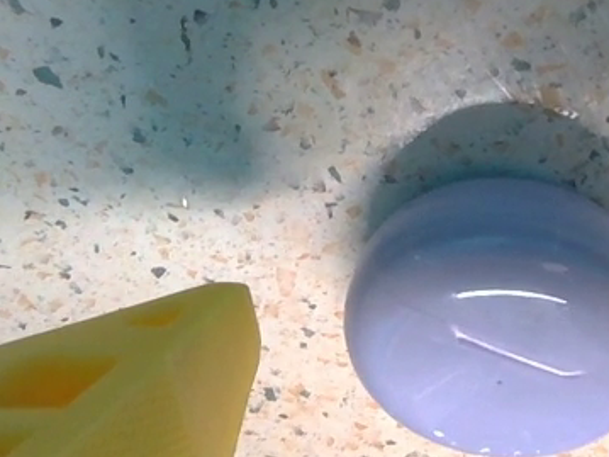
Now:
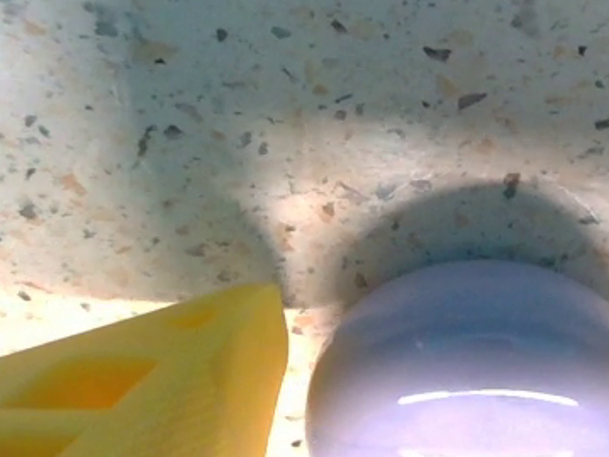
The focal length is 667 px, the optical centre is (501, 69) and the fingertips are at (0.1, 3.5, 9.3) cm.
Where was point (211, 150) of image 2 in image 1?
[235, 20]
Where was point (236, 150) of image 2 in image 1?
[253, 12]
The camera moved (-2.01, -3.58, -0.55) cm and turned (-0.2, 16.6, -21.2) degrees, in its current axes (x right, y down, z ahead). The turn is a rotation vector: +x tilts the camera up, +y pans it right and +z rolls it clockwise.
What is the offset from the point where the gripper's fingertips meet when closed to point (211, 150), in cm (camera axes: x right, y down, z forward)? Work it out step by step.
In image 1: (235, 20)
Lens distortion: small
Corrected for the turn = (235, 20) rotated by (0.2, -16.6, 21.2) degrees = (24, -140)
Disparity in y = -140 - 150 = -290 px
Pixels from centre = -140 - 69 = -209 px
Depth = (focal length * move down - pixels from centre * move ahead) / disparity = (667 * (-3.58) - (-209) * (-0.55)) / (-290) = (-2387.86 - 114.95) / (-290) = -2502.81 / (-290) = 8.6 cm
Right of the camera = (x - centre x) * depth / focal length = (211 - 501) * 8.6 / 667 = -3.7 cm
Down from the camera = (y - centre y) * depth / focal length = (150 - 69) * 8.6 / 667 = 1.0 cm
Offset = (right, down, depth) - fingertips = (-3.7, 1.0, 8.6) - (0.1, 3.5, 9.3) = (-3.8, -2.5, -0.7) cm
Is that point where the fingertips would close? no
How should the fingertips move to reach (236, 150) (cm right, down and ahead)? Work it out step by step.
In image 1: (253, 12)
Lens distortion: small
Corrected for the turn = (253, 12) rotated by (0.2, -16.6, 21.2) degrees = (51, -139)
Disparity in y = -139 - 150 = -289 px
Pixels from centre = -139 - 69 = -208 px
Depth = (focal length * move down - pixels from centre * move ahead) / disparity = (667 * (-3.58) - (-208) * (-0.55)) / (-289) = (-2387.86 - 114.4) / (-289) = -2502.26 / (-289) = 8.7 cm
Right of the camera = (x - centre x) * depth / focal length = (236 - 501) * 8.7 / 667 = -3.5 cm
Down from the camera = (y - centre y) * depth / focal length = (150 - 69) * 8.7 / 667 = 1.1 cm
Offset = (right, down, depth) - fingertips = (-3.5, 1.1, 8.7) - (0.1, 3.5, 9.3) = (-3.6, -2.4, -0.6) cm
Is that point where the fingertips would close? no
